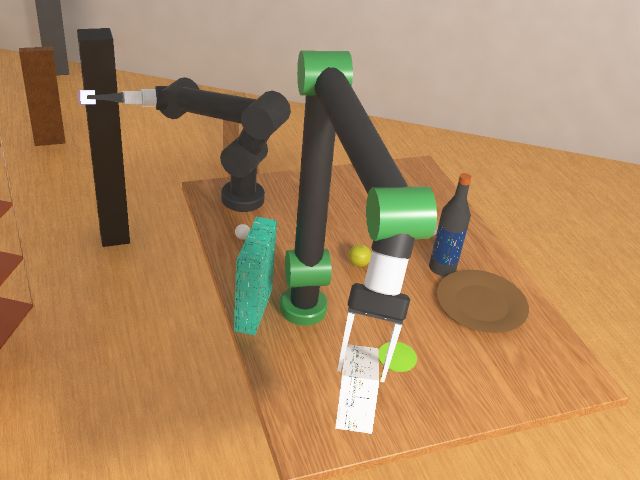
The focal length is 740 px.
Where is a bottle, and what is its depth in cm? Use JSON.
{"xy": [451, 230], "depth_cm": 192.3}
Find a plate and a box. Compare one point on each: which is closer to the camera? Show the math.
Plate: pixel (483, 301), depth ≈ 194.5 cm
Box: pixel (254, 275), depth ≈ 166.1 cm
Comparison: 166.1 < 194.5
Closer to the camera: box
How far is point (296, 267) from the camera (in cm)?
172.6
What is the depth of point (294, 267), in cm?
172.5
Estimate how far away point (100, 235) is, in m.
3.472
